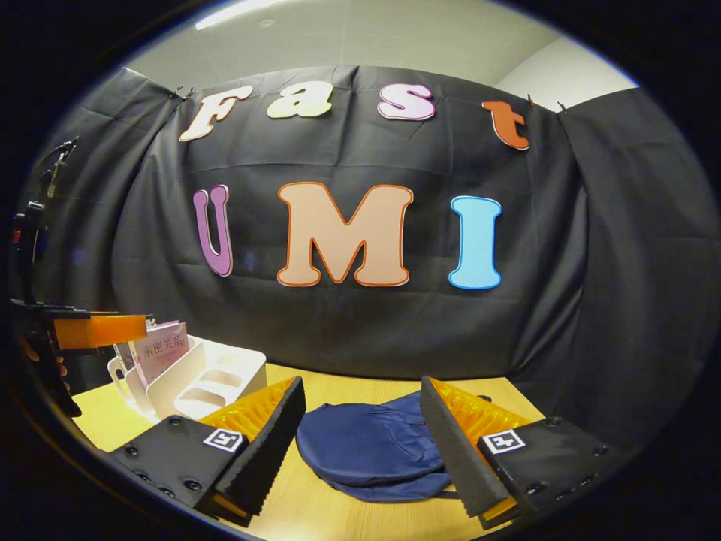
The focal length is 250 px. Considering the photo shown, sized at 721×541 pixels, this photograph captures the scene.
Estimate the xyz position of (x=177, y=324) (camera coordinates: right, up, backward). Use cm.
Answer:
(-38.8, -12.4, -38.3)

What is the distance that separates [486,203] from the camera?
0.61 m

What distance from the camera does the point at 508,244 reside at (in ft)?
2.00

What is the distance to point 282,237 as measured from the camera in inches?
25.13

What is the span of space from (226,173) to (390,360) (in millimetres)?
849

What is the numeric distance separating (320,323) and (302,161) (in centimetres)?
53.4

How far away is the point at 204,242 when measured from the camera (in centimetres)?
64.5

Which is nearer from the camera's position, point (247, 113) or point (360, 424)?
point (360, 424)

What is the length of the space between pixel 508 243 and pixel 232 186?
873mm

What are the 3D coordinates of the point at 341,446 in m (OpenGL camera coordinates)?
(-0.034, -0.321, -0.284)

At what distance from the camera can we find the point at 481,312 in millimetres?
622

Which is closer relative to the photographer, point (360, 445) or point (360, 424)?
point (360, 445)

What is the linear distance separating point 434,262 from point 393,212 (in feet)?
0.62

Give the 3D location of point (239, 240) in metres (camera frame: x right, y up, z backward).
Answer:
(-0.362, 0.103, -0.649)

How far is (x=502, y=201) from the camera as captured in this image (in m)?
0.60

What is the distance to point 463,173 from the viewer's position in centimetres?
60.4

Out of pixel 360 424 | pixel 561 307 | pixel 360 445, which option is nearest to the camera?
pixel 360 445

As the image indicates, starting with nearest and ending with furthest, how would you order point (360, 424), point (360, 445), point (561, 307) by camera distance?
point (360, 445)
point (360, 424)
point (561, 307)

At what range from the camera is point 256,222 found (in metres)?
0.64

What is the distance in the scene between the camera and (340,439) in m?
0.30

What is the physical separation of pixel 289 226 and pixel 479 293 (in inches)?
22.74

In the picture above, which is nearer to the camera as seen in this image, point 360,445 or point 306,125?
point 360,445

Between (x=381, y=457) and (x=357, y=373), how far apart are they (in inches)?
15.68
